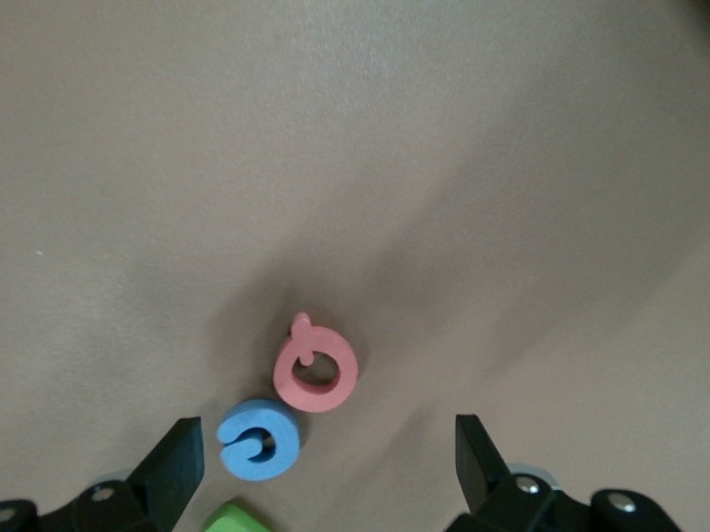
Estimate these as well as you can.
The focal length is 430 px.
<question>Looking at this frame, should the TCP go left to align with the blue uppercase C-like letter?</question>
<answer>Yes.</answer>
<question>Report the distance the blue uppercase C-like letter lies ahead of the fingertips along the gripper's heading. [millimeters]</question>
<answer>5</answer>
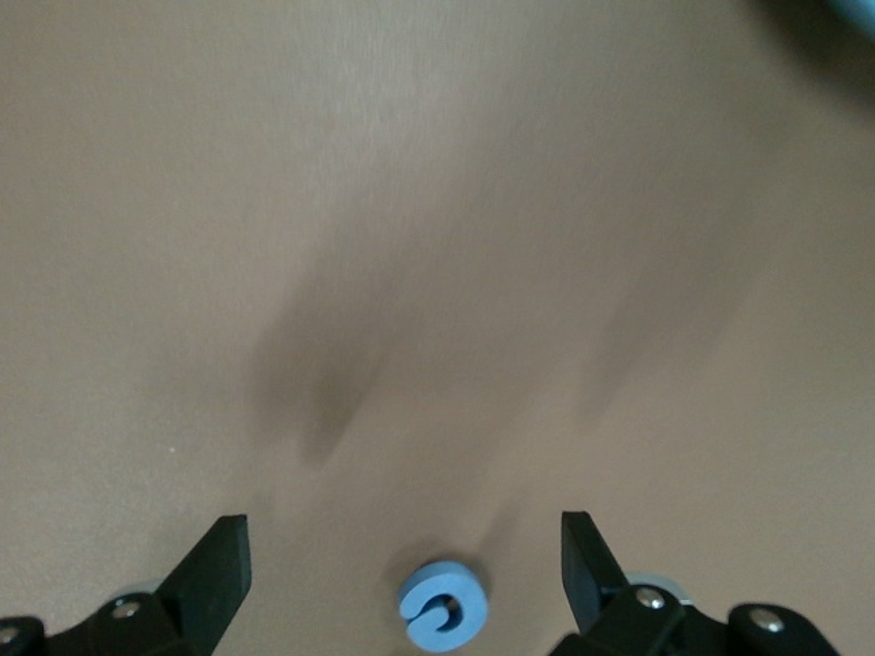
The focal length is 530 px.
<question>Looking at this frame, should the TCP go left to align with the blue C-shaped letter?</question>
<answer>No.</answer>
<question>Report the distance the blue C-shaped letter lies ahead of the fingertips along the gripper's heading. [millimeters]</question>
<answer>27</answer>
